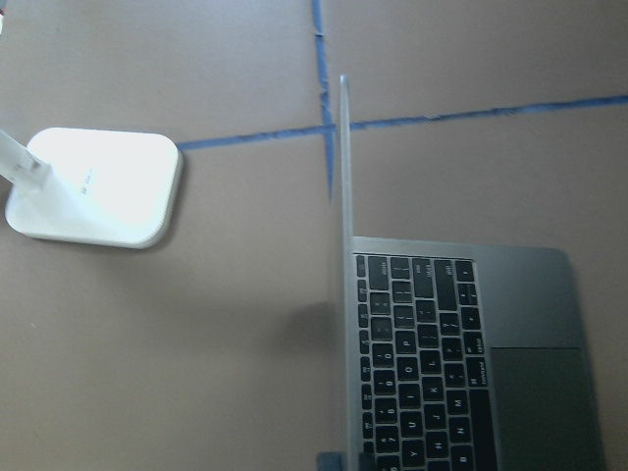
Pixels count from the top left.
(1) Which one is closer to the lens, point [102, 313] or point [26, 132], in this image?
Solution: point [102, 313]
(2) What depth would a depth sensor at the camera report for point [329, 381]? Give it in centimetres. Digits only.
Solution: 39.3
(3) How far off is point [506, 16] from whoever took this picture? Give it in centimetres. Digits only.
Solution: 50.3
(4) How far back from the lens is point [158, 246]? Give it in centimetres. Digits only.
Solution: 45.2
